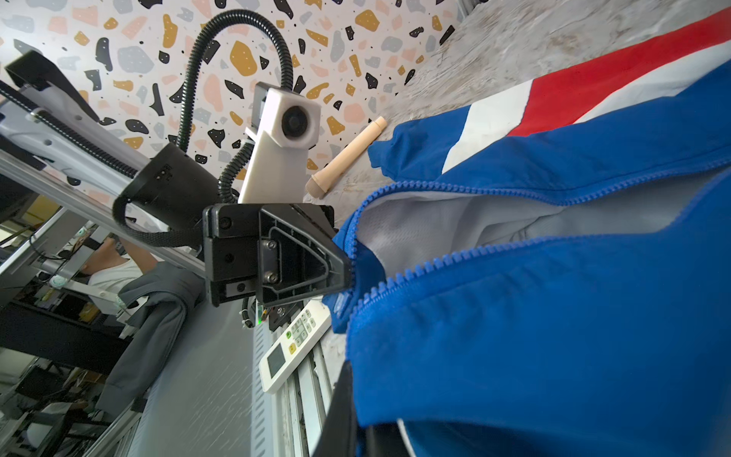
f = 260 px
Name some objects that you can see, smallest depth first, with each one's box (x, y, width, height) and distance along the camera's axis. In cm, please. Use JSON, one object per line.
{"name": "white remote control", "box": [259, 297, 72, 97], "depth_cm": 33.4}
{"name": "wooden rolling pin", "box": [305, 117, 83, 82], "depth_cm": 58.1}
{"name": "gray jacket", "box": [97, 262, 108, 153], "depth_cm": 66.4}

